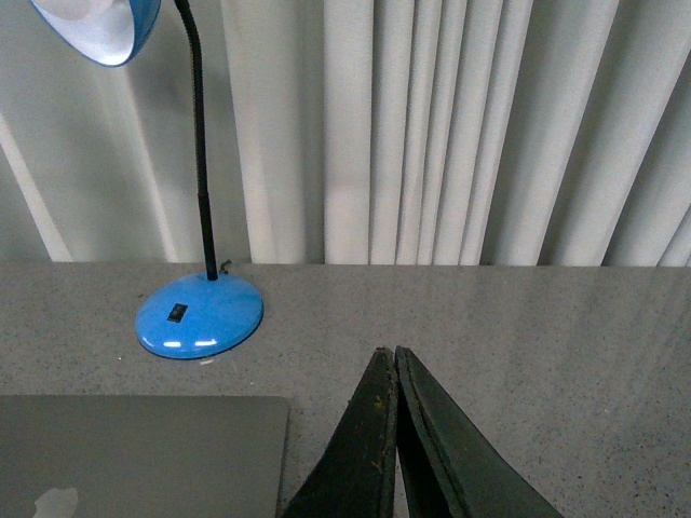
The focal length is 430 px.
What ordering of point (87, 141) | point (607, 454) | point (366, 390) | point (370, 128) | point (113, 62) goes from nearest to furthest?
point (366, 390)
point (113, 62)
point (607, 454)
point (370, 128)
point (87, 141)

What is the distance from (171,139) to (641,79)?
514 mm

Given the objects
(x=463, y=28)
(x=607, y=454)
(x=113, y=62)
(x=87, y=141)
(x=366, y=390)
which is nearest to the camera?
(x=366, y=390)

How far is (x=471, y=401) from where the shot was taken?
0.383 metres

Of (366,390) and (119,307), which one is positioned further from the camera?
(119,307)

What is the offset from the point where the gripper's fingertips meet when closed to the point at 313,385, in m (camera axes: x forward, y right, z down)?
(0.297, -0.038, 0.090)

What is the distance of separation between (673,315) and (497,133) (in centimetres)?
29.4

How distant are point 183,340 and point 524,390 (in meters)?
0.329

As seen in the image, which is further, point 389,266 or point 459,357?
point 389,266

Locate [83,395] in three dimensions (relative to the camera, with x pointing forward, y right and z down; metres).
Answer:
(0.376, -0.232, 0.116)

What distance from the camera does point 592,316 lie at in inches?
19.19

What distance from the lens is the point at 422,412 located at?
0.076 m

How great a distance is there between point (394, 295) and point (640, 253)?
0.345 metres

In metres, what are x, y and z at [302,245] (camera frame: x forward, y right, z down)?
(0.574, -0.058, -0.025)

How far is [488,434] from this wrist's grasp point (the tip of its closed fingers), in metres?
0.302

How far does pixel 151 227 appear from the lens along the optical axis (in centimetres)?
57.0

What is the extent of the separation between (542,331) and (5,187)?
666mm

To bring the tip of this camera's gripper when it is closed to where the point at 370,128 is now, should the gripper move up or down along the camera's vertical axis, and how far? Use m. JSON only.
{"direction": "up", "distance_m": 0.169}

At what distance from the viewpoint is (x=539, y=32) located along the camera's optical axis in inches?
17.29

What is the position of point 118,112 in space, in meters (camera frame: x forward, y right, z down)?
(0.491, -0.263, -0.175)

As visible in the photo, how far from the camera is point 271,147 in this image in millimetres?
482

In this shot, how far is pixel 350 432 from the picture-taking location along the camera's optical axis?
70 mm

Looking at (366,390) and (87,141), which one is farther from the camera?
(87,141)

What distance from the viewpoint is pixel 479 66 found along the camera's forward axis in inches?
16.59

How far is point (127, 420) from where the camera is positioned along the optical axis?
0.355 meters

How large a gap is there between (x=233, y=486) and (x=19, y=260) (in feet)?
1.565

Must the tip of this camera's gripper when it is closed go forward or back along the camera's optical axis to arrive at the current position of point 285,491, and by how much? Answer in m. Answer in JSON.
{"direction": "forward", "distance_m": 0.212}
